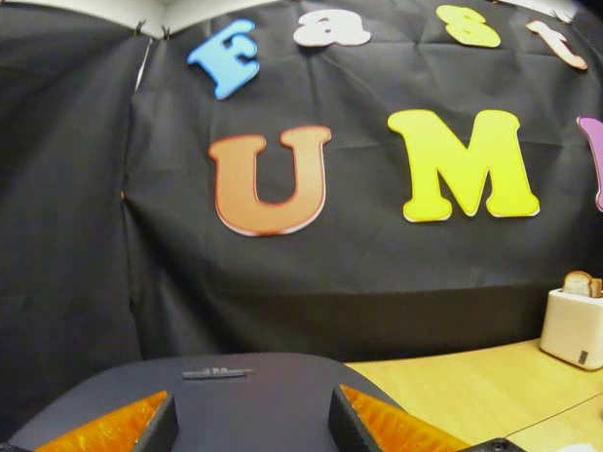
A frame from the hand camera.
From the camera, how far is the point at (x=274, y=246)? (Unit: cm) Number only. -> 65.8
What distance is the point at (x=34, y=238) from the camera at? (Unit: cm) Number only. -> 52.8
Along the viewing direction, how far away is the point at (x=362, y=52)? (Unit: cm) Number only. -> 68.4
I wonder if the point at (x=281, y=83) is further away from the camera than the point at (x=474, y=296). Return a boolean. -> true
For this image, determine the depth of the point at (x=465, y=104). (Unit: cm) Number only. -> 59.4
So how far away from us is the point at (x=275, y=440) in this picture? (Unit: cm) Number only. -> 10.9
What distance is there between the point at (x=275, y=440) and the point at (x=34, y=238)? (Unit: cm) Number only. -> 74.8
